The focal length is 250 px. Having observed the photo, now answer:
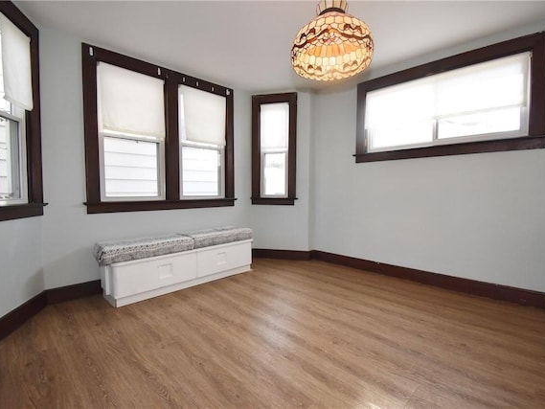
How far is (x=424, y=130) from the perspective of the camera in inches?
116

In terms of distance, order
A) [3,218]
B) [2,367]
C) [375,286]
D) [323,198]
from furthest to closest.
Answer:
[323,198], [375,286], [3,218], [2,367]

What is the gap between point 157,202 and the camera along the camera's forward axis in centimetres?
309

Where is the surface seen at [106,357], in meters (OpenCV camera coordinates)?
(-1.08, 1.00, 1.65)

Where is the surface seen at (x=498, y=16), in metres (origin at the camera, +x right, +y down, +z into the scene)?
(2.00, -1.66, 2.23)

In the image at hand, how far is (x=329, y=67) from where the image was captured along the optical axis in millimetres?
1794

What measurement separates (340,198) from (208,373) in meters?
2.83

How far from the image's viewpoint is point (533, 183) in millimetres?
2341

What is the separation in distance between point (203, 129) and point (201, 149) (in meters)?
0.28

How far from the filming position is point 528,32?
2.33 m

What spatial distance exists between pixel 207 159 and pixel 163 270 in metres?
1.69

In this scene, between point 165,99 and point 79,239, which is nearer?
point 79,239

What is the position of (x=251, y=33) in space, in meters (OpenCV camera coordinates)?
(-0.20, -1.64, 2.42)

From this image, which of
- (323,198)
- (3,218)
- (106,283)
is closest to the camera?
(3,218)

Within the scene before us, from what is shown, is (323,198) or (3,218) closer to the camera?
(3,218)

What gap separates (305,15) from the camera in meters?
2.17

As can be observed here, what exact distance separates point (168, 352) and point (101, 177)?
201 centimetres

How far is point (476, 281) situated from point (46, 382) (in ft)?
11.9

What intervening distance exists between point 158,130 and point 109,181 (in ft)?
2.65

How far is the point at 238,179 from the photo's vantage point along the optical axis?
395cm

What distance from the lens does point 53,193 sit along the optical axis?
244 cm

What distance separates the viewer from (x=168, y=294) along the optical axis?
268 cm
